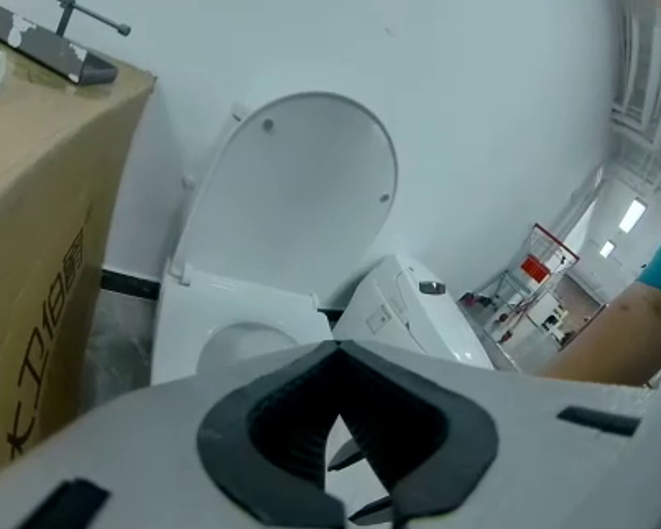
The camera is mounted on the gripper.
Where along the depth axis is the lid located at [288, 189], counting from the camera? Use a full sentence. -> The lid located at [288, 189] appears at a camera distance of 40.1cm.
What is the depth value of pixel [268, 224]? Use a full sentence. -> Seen from the camera, pixel [268, 224] lies at a depth of 42.7cm.
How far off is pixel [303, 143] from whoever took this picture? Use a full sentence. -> The photo places pixel [303, 143] at a depth of 35.9cm.
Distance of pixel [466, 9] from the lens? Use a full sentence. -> The range from the camera to pixel [466, 9] is 42.8cm.
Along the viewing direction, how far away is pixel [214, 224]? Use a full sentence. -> The camera is separated from pixel [214, 224] by 38.3cm.
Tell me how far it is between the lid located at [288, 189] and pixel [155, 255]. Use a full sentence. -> distance from the lid located at [288, 189] to pixel [155, 255] is roughly 52.0cm
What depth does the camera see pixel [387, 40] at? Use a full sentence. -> The camera is separated from pixel [387, 40] by 45.5cm.
